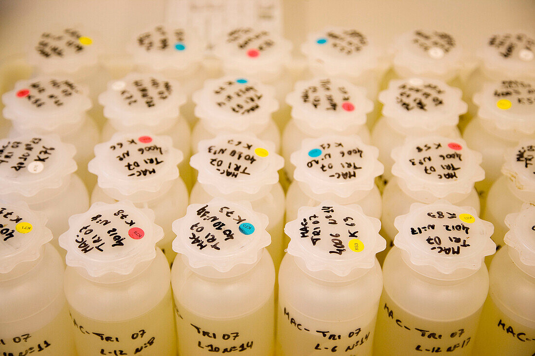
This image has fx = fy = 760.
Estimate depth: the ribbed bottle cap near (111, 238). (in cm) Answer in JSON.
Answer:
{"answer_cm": 63.0}
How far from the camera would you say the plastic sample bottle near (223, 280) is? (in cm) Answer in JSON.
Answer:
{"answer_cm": 62.9}
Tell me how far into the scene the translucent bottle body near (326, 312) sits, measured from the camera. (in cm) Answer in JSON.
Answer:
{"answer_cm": 63.1}
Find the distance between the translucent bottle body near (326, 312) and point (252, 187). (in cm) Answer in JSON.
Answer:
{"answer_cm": 13.3}
